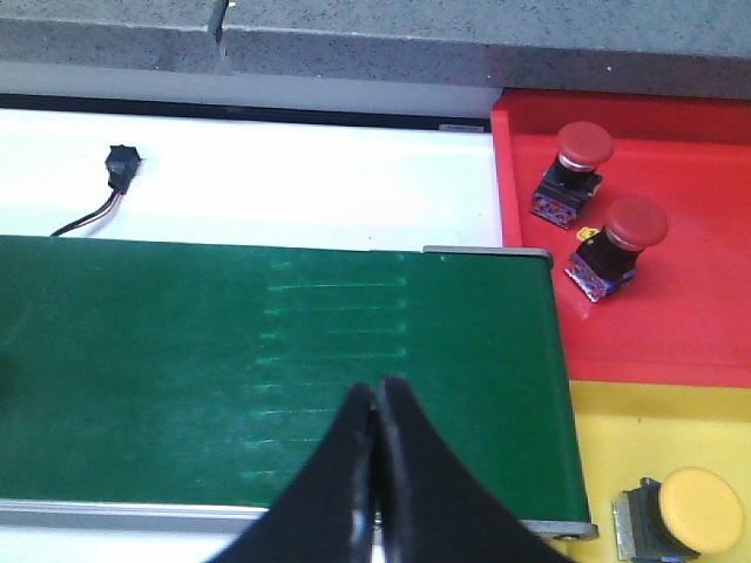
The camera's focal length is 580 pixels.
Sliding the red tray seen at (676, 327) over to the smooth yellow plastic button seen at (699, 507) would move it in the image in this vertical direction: down.
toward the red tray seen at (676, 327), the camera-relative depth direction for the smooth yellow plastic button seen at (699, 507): farther
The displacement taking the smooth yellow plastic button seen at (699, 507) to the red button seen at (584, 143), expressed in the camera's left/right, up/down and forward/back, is 0.9cm to the left, 19.2cm up and 11.9cm forward.
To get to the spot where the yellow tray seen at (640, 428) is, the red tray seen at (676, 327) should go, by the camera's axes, 4.1cm to the left, 5.9cm down and 3.6cm back.
